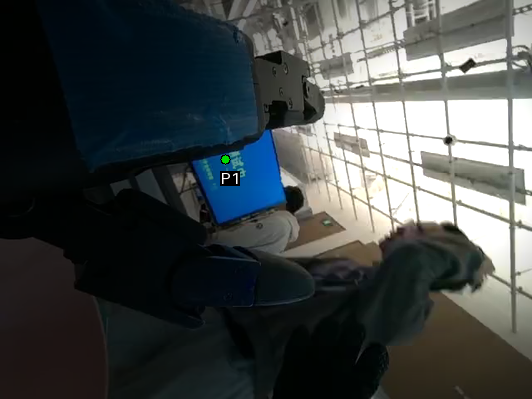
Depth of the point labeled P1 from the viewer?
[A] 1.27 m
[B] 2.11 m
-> A
